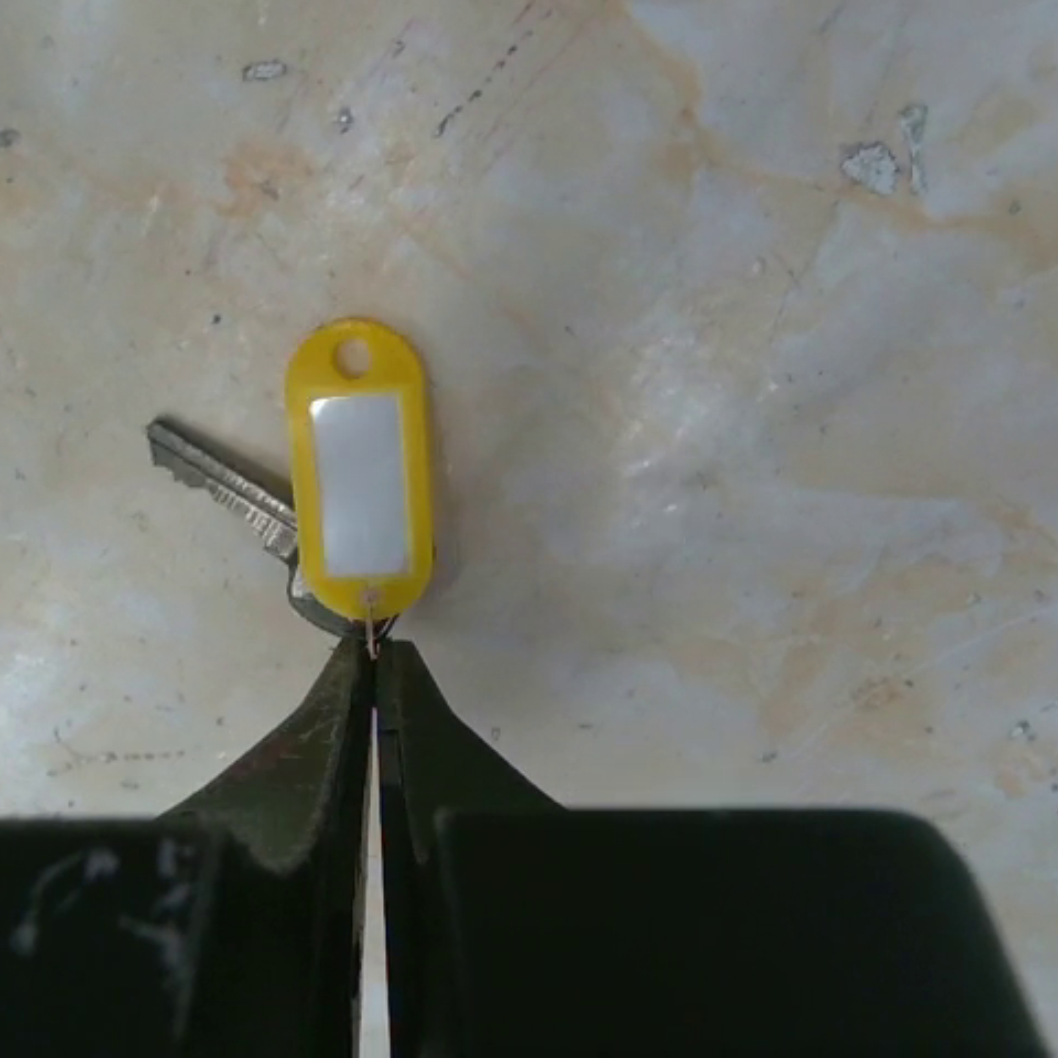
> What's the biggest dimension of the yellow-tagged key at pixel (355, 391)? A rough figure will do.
Approximately 5 cm.
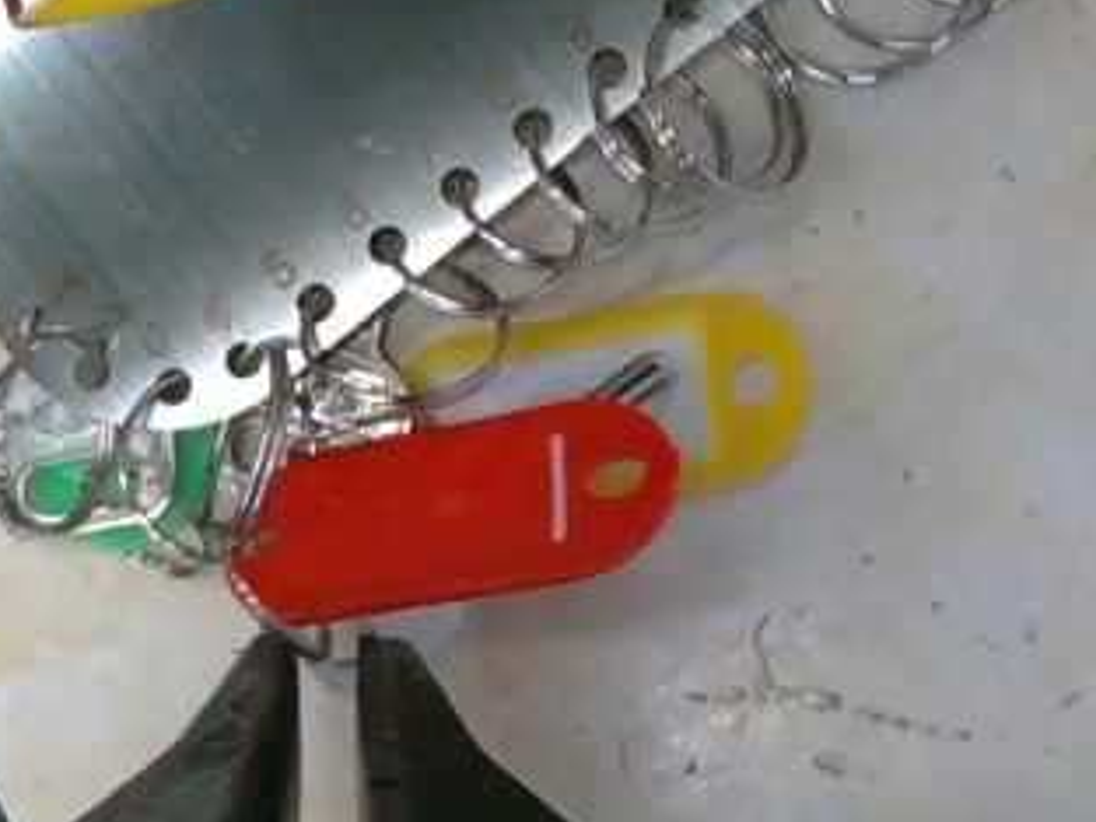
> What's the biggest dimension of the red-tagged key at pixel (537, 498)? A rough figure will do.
Approximately 5 cm.
